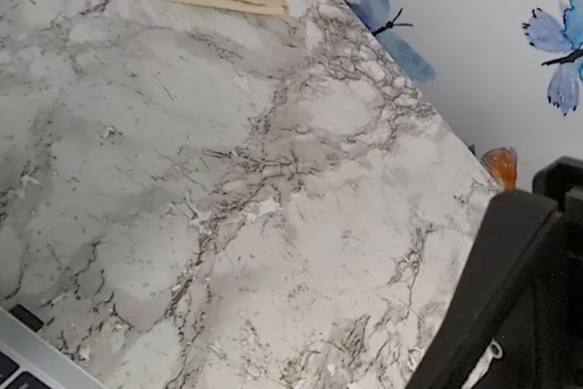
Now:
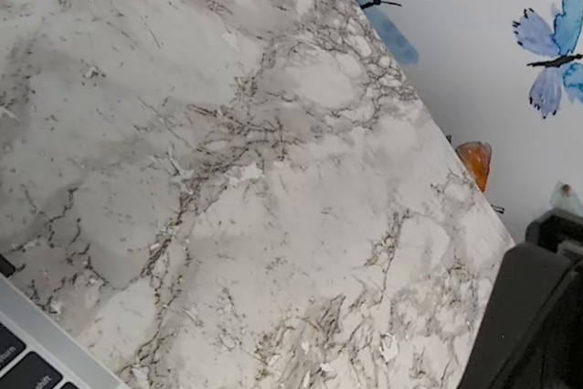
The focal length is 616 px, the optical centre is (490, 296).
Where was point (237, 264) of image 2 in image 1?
[258, 296]
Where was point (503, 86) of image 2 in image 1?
[522, 90]
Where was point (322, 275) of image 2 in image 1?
[345, 298]
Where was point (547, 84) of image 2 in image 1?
[564, 81]
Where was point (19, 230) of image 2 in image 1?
[47, 286]
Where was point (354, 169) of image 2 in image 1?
[372, 191]
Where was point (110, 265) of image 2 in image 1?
[134, 310]
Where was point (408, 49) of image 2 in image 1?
[424, 67]
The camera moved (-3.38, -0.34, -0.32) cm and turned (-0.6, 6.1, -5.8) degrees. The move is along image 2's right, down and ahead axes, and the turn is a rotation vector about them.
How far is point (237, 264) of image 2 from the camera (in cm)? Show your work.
Same point in image 1: (258, 296)
Lens distortion: small
With the camera's turn undone = (258, 296) rotated by (0.6, -6.1, 5.8) degrees = (181, 261)
Shift in x = 181 - 237 = -56 px
Pixels from centre = 181 - 490 = -309 px
Depth = (focal length * move right - pixels from centre * move ahead) / shift = (616 * (-3.38) - (-309) * (-0.32)) / (-56) = (-2082.08 - 98.88) / (-56) = -2180.96 / (-56) = 38.9 cm
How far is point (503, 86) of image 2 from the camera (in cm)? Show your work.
Same point in image 1: (522, 90)
Lens distortion: small, but non-square pixels can throw off triangulation
Depth by eye ~ 72.7 cm
